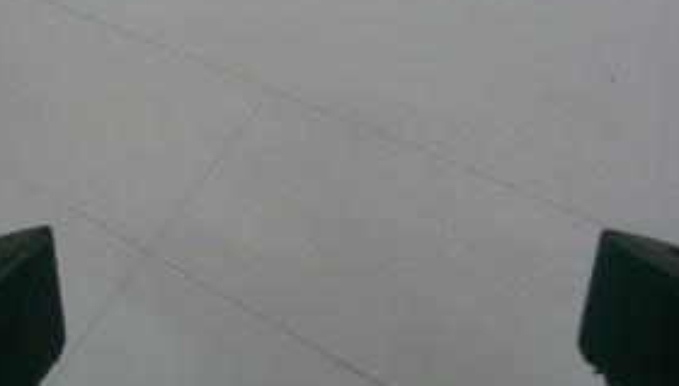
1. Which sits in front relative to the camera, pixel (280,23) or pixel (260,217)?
pixel (260,217)
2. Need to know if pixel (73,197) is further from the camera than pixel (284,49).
nope
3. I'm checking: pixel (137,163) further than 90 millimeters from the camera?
yep
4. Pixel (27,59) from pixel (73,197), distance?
92 millimeters
